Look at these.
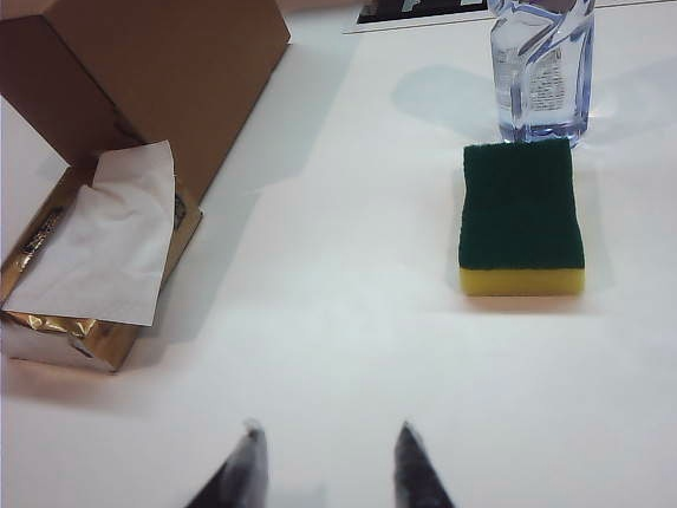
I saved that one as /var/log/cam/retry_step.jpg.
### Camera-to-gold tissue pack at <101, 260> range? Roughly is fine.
34 cm

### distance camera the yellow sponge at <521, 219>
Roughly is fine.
32 cm

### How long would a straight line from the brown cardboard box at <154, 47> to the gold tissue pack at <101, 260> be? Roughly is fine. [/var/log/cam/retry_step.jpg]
16 cm

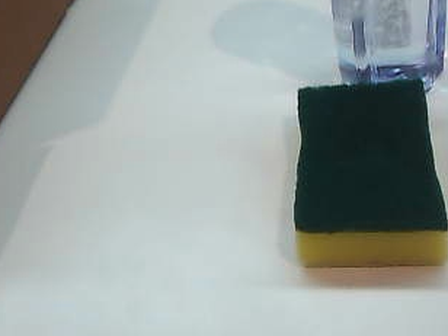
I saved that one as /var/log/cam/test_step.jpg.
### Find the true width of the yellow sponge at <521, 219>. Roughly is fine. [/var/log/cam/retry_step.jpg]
7 cm

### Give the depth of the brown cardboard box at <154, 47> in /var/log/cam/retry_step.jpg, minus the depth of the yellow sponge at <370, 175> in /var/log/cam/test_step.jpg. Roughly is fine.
6 cm

